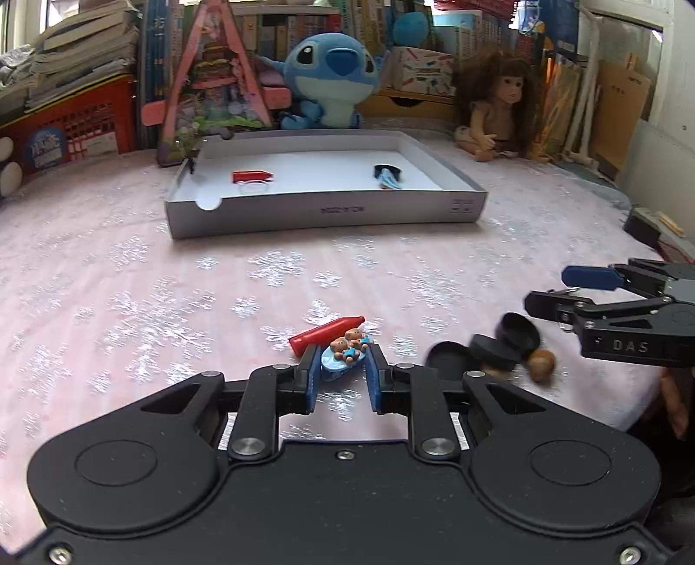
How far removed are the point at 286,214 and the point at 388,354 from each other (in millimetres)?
143

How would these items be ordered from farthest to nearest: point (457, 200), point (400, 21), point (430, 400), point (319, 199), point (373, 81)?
point (400, 21) > point (373, 81) > point (457, 200) > point (319, 199) > point (430, 400)

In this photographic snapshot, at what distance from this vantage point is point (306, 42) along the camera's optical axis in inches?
15.42

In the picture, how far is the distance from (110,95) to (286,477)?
0.574 metres

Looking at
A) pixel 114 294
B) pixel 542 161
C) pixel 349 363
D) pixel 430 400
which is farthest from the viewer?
pixel 542 161

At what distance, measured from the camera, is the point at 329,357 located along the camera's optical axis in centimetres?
15.7

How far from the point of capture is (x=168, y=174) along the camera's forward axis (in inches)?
14.32

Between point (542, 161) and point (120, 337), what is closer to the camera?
point (120, 337)

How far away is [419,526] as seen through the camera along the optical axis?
39mm

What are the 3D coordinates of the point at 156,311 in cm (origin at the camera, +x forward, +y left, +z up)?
(18.5, 12.3, -2.5)

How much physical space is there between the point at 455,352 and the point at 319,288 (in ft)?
0.322

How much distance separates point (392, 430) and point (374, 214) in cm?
18.8

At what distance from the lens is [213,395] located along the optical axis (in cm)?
8.2

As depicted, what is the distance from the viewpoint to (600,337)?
131 millimetres

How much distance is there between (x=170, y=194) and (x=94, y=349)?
0.146m

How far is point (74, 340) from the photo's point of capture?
15.3 cm

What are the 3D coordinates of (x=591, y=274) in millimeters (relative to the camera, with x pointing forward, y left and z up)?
(204, -196, -1)

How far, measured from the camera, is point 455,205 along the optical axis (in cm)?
29.7

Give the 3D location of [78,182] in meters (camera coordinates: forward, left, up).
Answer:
(0.343, 0.394, 0.135)

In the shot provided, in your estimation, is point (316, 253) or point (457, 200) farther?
point (457, 200)

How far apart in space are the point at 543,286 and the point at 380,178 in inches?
8.23

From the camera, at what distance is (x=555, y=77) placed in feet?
1.846

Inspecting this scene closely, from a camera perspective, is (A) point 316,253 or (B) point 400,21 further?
(B) point 400,21
